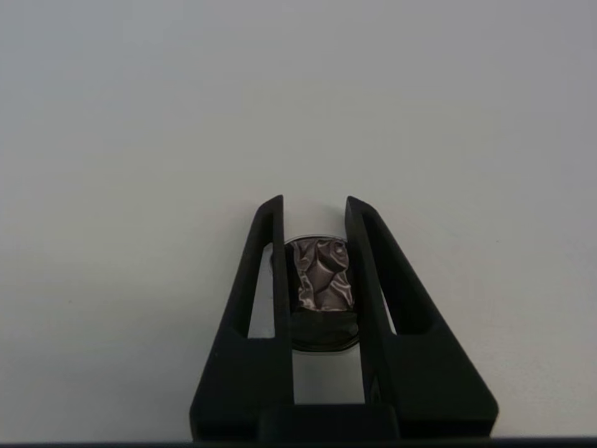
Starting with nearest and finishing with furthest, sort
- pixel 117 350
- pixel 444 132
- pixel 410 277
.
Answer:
pixel 410 277
pixel 117 350
pixel 444 132

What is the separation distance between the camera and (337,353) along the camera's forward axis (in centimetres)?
11.7

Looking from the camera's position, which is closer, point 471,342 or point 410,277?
point 410,277

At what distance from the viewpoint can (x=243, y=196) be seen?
0.441ft

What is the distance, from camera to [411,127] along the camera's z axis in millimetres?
146

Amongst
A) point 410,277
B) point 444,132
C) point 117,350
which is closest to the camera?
point 410,277

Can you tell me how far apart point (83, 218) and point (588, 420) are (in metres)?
0.165

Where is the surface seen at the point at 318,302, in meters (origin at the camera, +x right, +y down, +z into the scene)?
(0.005, 0.019, 0.097)

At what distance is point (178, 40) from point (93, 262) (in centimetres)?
9.1

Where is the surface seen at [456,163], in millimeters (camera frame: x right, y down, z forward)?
(55, -21, 141)

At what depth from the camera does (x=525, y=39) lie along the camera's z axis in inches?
6.38

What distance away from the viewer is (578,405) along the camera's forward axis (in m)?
0.116

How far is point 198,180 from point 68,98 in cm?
6.0

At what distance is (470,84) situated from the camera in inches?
6.03

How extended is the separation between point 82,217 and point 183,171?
36 millimetres

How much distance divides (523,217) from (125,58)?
155 millimetres

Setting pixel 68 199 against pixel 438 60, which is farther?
pixel 438 60

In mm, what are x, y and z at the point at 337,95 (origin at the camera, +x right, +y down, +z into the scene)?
(14, -48, 149)

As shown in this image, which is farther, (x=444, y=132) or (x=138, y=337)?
(x=444, y=132)

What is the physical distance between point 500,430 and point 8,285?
15.3cm

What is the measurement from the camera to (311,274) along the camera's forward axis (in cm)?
10.1

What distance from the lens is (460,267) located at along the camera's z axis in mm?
129

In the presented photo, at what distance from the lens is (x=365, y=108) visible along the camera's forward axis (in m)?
0.148
